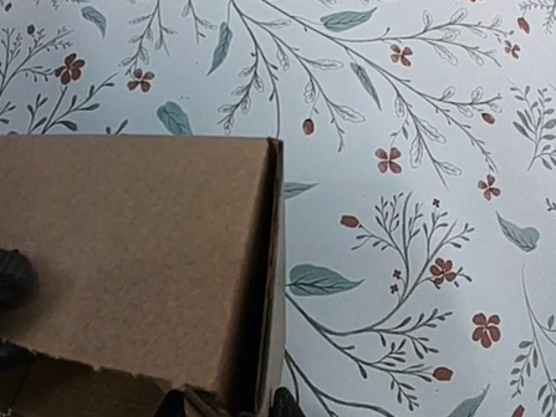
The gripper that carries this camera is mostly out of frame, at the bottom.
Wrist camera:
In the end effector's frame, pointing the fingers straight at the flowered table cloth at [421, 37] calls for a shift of 11 cm right and 8 cm up.
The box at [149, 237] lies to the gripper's left.
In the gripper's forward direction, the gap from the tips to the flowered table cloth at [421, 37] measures 16 cm.
